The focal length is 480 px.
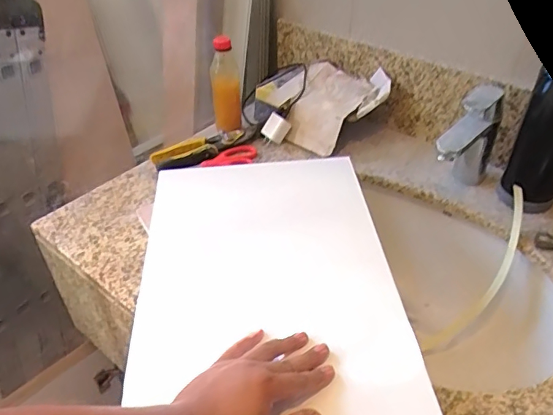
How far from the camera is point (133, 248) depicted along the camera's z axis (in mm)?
673

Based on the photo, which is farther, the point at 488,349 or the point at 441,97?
the point at 441,97

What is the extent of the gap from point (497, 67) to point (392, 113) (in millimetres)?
193

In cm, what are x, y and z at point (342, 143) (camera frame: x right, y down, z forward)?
(12.1, -11.7, 88.3)

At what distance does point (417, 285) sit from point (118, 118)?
62.2 cm

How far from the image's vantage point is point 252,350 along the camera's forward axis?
0.479 m

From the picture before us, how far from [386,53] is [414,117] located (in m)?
0.124

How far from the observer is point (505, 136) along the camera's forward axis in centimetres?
77.9

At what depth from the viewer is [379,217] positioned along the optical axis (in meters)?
0.816

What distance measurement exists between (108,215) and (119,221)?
0.095ft

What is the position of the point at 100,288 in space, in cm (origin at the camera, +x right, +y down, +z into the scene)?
(-23.1, 10.7, 63.1)

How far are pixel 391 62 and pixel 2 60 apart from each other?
73.7cm

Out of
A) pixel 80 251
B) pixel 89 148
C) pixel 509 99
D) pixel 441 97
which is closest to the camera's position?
pixel 80 251

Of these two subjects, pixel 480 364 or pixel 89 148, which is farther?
pixel 89 148

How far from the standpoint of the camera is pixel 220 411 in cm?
39.3

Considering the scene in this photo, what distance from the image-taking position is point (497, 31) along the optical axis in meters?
0.739

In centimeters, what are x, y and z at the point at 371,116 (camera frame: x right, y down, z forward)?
(18.3, -17.4, 92.3)

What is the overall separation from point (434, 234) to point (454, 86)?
0.245 metres

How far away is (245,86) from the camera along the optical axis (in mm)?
1019

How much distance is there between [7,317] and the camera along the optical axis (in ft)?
3.596

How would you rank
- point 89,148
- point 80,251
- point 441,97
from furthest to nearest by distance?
point 89,148, point 441,97, point 80,251

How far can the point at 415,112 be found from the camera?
2.835 feet

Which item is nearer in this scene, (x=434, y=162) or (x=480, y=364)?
(x=480, y=364)
